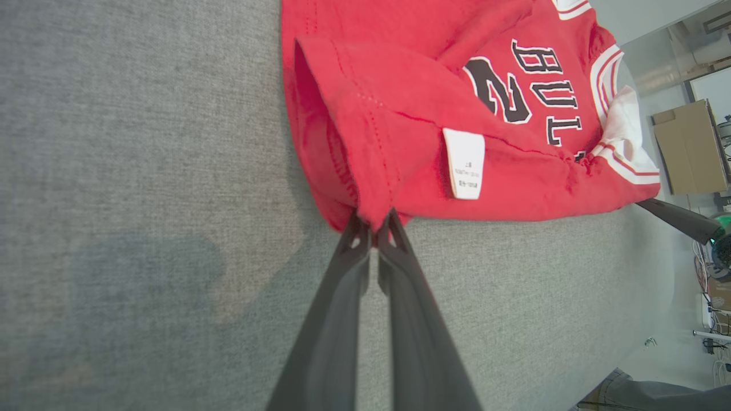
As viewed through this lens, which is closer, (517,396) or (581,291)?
(517,396)

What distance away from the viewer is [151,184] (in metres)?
0.097

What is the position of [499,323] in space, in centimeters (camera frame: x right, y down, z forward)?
(8.8, 8.4, 17.9)

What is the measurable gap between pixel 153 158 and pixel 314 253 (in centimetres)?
7.1

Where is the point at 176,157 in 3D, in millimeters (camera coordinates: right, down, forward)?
(-70, -14, 102)

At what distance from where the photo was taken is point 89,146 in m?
0.089

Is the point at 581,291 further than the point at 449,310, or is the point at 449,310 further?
the point at 581,291

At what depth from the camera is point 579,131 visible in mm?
249

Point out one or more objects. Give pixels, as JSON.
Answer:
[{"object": "cardboard box", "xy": [691, 149]}, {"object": "red hem", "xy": [365, 188]}]

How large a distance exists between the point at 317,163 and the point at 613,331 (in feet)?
1.190

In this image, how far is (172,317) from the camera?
96 millimetres

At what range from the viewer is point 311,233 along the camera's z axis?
123 mm

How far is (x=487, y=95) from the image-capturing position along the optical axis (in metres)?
0.188

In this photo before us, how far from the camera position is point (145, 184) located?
0.096 m

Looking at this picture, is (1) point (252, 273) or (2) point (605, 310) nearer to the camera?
(1) point (252, 273)

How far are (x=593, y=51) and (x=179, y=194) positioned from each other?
1.373ft

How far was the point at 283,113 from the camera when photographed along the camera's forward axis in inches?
4.86

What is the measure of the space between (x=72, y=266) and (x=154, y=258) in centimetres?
2.3
